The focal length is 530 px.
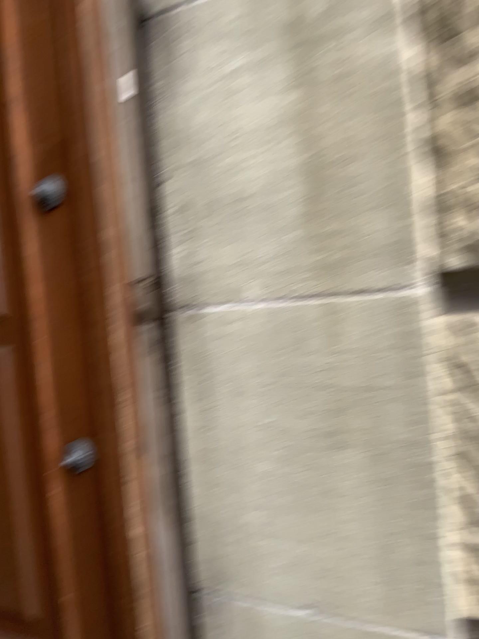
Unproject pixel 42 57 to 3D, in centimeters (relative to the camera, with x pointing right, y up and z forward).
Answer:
(-39, 51, 104)

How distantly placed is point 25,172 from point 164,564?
2.67 ft

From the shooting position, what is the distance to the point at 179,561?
1.06m

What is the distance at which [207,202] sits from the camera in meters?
0.90

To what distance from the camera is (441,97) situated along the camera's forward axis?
0.74m

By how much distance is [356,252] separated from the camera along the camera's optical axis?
79 cm

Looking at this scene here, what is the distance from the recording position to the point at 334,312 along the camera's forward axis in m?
0.81

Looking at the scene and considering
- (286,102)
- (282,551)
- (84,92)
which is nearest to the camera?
(286,102)

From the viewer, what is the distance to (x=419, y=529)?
78 cm

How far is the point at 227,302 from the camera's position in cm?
90

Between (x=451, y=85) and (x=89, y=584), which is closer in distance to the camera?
(x=451, y=85)

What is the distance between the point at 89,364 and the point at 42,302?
16cm

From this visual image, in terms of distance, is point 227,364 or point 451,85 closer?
point 451,85

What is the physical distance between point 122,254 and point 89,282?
80mm

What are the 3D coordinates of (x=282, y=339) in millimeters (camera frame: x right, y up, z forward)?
(67, -35, 857)

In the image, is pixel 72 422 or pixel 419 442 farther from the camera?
pixel 72 422

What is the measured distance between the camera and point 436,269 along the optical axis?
2.48 ft

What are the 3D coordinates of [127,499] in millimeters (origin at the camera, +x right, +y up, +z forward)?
(-211, -338, 994)

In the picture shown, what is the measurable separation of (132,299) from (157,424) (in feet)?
0.81

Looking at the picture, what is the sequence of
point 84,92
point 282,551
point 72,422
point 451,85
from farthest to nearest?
point 72,422, point 84,92, point 282,551, point 451,85

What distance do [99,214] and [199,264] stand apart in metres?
0.22

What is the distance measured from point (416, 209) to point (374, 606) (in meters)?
0.60

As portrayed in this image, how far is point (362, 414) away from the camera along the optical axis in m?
0.80
